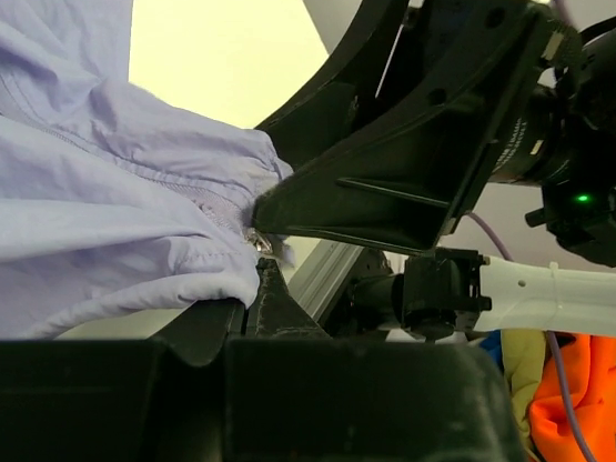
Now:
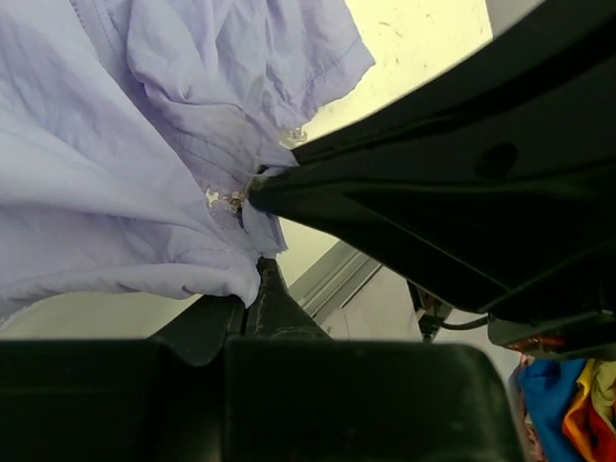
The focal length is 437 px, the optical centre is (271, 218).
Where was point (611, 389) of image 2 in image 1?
[524, 420]
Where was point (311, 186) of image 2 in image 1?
moved
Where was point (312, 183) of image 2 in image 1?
moved
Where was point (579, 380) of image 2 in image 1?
hidden
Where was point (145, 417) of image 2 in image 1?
on the gripper
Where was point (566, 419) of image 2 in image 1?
hidden
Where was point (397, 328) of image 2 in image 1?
hidden
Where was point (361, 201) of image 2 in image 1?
moved
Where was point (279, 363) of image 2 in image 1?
on the gripper
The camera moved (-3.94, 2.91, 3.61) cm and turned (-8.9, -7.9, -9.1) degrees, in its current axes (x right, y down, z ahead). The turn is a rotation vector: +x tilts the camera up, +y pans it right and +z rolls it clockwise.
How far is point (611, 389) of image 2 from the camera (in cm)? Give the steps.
Match in image 1: (524, 420)
Lens distortion: small
With the camera's turn undone = (524, 420) rotated by (8.9, 7.9, 9.1) degrees = (559, 398)
Disparity in x = 559 - 611 = -52 px
Pixels from centre = 559 - 271 = 288 px
Depth = (focal length * move right - pixels from centre * move ahead) / disparity = (437 * (-3.94) - 288 * 3.61) / (-52) = (-1721.78 - 1039.68) / (-52) = -2761.46 / (-52) = 53.1 cm
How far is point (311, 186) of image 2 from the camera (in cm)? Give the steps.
Match in image 1: it moved, so can't triangulate
Estimated depth: about 12.3 cm
